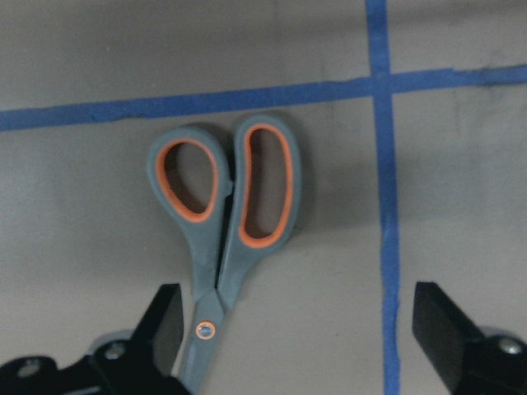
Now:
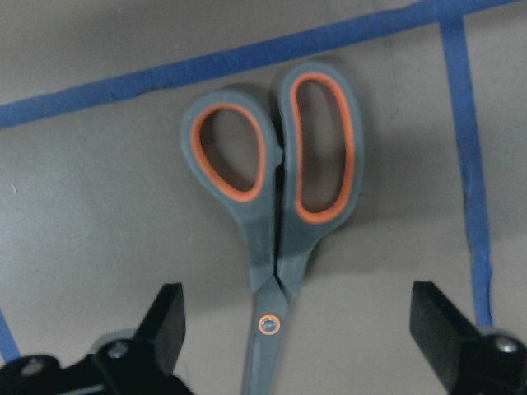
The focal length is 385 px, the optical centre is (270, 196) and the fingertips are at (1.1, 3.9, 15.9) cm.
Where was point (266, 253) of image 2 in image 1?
[210, 268]
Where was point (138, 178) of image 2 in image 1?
[105, 190]
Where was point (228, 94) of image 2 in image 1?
[192, 131]
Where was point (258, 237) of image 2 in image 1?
[204, 254]
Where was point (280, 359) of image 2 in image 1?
[212, 362]
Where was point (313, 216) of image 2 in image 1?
[252, 241]
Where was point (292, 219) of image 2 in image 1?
[235, 242]
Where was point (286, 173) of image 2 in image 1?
[233, 202]
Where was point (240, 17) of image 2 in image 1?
[211, 69]
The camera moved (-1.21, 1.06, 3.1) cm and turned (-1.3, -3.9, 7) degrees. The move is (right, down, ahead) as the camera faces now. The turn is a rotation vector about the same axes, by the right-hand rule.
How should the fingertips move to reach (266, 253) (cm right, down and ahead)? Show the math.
In image 1: (210, 268)
Lens distortion: small
With the camera's turn undone = (210, 268) rotated by (1.3, 3.9, -7) degrees = (245, 264)
Parallax in x = 245 - 266 = -21 px
Pixels from centre = 245 - 270 = -25 px
Depth = (focal length × move right - pixels from centre × move ahead) / parallax = (385 × (-1.21) - (-25) × 3.1) / (-21) = (-465.85 - (-77.5)) / (-21) = -388.35 / (-21) = 18.5 cm
Right of the camera = (x - centre x) × depth / focal length = (266 - 270) × 18.5 / 385 = -0.2 cm
Down from the camera = (y - centre y) × depth / focal length = (253 - 196) × 18.5 / 385 = 2.7 cm
Offset = (right, down, depth) - fingertips = (-0.2, 2.7, 18.5) - (1.1, 3.9, 15.9) = (-1.3, -1.2, 2.6) cm
Between the fingers? no
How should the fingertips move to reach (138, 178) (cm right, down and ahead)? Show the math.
In image 1: (105, 190)
Lens distortion: small
With the camera's turn undone = (105, 190) rotated by (1.3, 3.9, -7) degrees = (135, 200)
Parallax in y = 200 - 178 = 22 px
Pixels from centre = 200 - 196 = 4 px
Depth = (focal length × move down - pixels from centre × move ahead) / parallax = (385 × 1.06 - 4 × 3.1) / 22 = (408.1 - 12.4) / 22 = 395.7 / 22 = 18.0 cm
Right of the camera = (x - centre x) × depth / focal length = (138 - 270) × 18.0 / 385 = -6.2 cm
Down from the camera = (y - centre y) × depth / focal length = (178 - 196) × 18.0 / 385 = -0.8 cm
Offset = (right, down, depth) - fingertips = (-6.2, -0.8, 18.0) - (1.1, 3.9, 15.9) = (-7.3, -4.7, 2.1) cm
Between the fingers? no
